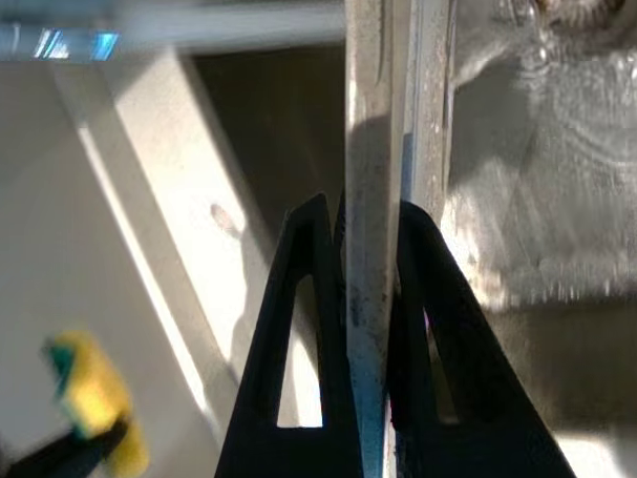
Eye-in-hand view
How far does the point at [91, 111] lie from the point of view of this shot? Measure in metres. 0.847
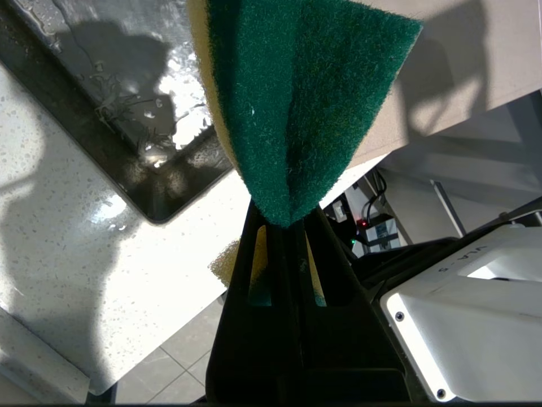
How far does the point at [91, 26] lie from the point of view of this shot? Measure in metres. 0.495
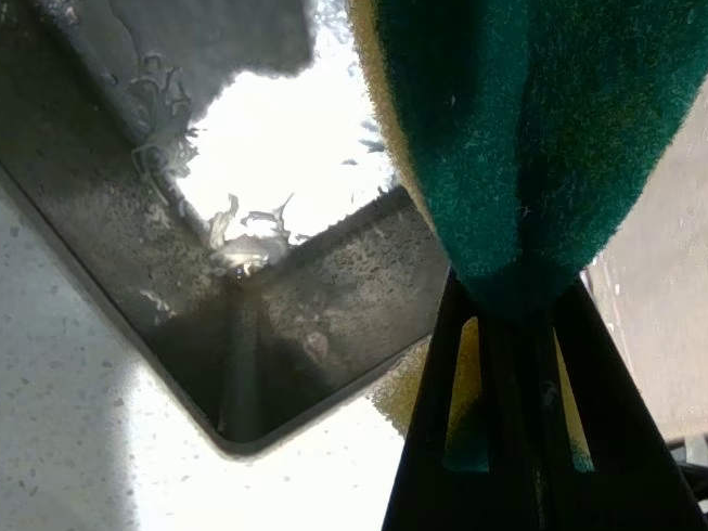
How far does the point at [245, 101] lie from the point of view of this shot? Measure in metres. 0.519
